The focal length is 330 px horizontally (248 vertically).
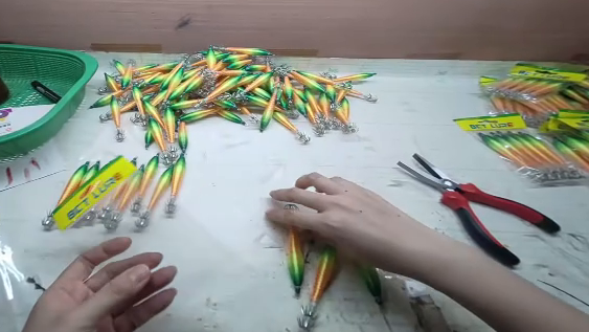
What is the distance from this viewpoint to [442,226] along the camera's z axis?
46.1cm

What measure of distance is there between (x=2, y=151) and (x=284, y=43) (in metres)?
0.46

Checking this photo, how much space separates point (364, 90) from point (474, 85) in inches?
8.34

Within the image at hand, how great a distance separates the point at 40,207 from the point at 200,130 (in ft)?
0.78

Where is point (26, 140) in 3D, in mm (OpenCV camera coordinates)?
(-326, -28, 350)

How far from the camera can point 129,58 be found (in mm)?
489

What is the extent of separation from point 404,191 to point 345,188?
5.41 inches

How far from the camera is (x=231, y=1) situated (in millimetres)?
417

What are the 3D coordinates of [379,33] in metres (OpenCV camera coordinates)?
(0.144, -0.282, 0.536)

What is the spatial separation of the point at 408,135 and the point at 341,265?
27.7cm

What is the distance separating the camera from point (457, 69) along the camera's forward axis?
0.67m

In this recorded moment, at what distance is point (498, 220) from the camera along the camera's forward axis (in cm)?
48.6

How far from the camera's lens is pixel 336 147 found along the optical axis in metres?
0.51

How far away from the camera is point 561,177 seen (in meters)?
0.55

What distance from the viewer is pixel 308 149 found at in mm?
495

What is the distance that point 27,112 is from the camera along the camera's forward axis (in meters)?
0.40

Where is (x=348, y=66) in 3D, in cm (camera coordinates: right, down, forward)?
(10.3, -23.5, 60.5)
